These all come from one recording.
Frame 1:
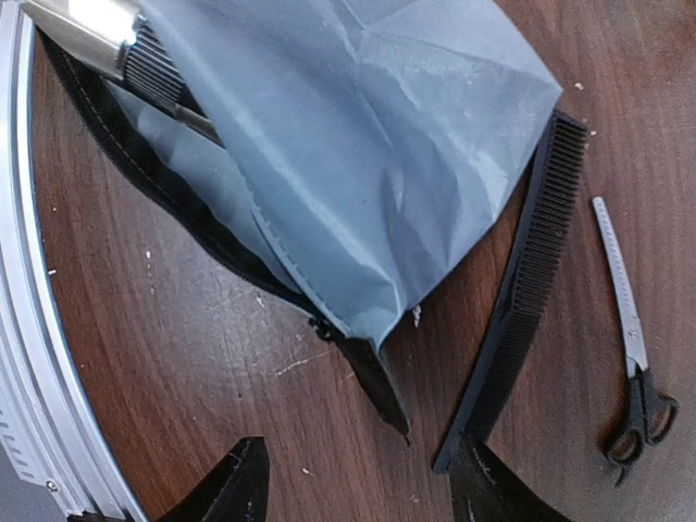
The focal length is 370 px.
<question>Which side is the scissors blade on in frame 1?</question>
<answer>Right.</answer>
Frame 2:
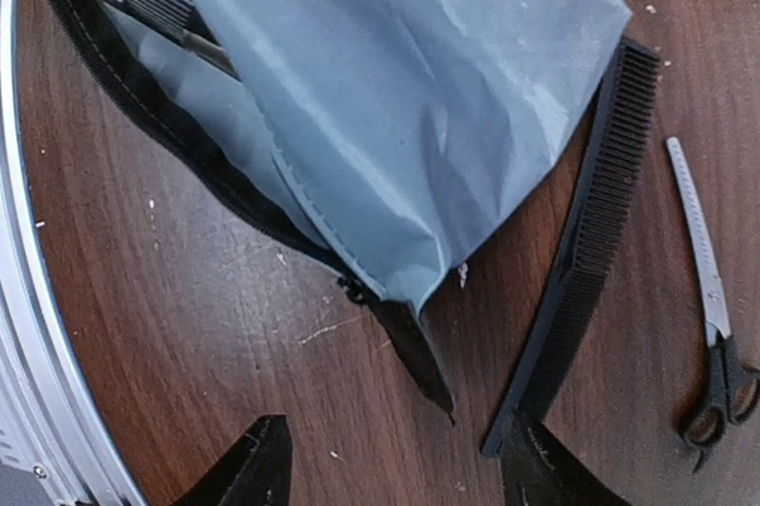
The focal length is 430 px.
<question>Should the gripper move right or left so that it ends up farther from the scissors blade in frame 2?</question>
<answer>Left.</answer>
